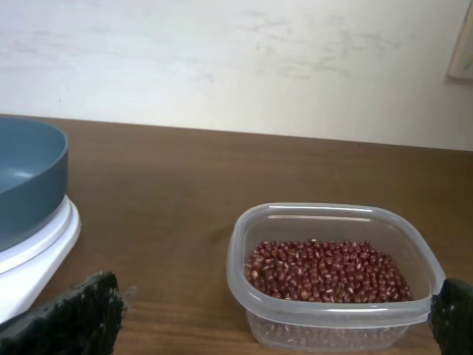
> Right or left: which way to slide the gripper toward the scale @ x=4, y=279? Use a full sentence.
With respect to the fingers, the scale @ x=4, y=279 is located on the left.
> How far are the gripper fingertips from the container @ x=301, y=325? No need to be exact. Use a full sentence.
Distance from the claw tips to the container @ x=301, y=325 is estimated at 16 cm.
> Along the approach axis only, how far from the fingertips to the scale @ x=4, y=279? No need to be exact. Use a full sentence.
The remaining forward travel before the fingers are even with the scale @ x=4, y=279 is 13 cm.
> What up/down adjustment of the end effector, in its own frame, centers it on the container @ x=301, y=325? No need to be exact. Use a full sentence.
The up/down move of the end effector in its own frame that lines it up with the container @ x=301, y=325 is 12 cm down.
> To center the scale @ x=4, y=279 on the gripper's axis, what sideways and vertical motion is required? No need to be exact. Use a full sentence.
Aligning the claw with the scale @ x=4, y=279 in the gripper frame takes 22 cm left and 12 cm down.
